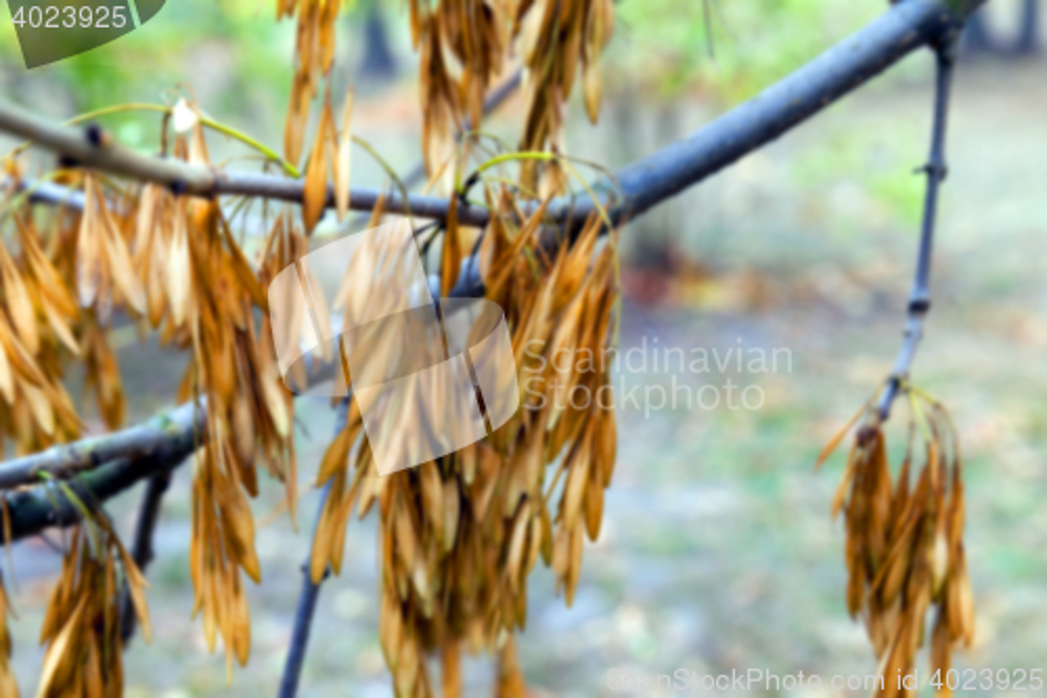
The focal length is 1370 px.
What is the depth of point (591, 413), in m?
0.410
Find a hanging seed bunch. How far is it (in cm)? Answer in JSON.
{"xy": [491, 481], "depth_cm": 40.5}
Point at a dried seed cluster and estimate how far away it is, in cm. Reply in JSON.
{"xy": [907, 541], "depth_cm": 46.8}
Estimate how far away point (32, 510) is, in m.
0.433
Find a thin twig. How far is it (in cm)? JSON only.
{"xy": [928, 227], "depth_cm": 51.3}
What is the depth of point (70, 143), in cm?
31.9
